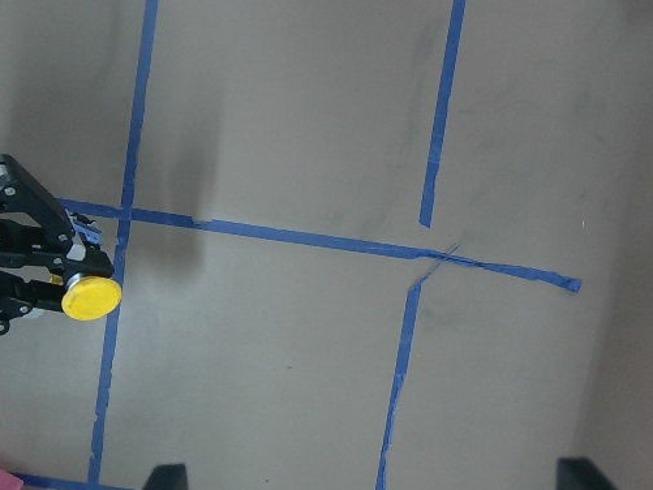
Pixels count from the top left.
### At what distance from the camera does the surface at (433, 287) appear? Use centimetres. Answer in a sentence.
The camera is separated from the surface at (433, 287) by 49.9 centimetres.

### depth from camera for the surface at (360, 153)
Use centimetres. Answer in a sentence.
The surface at (360, 153) sits 49.2 centimetres from the camera.

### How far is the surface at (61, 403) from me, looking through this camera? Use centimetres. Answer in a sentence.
The distance between the lens and the surface at (61, 403) is 50.2 centimetres.

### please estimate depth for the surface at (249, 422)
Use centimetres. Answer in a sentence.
Seen from the camera, the surface at (249, 422) lies at a depth of 50.4 centimetres.

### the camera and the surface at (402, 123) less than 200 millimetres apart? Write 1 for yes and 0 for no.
0

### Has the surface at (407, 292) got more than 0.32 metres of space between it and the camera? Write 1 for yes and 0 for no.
1

